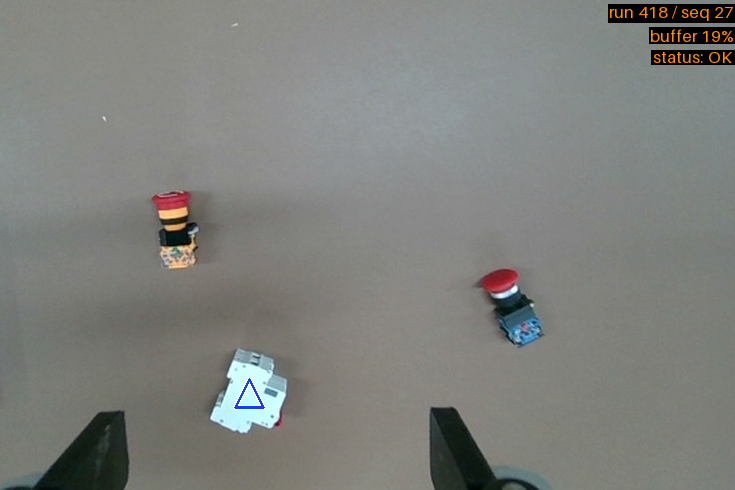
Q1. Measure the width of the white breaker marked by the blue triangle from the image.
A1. 6.2 centimeters.

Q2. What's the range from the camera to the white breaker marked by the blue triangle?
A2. 54.6 centimeters.

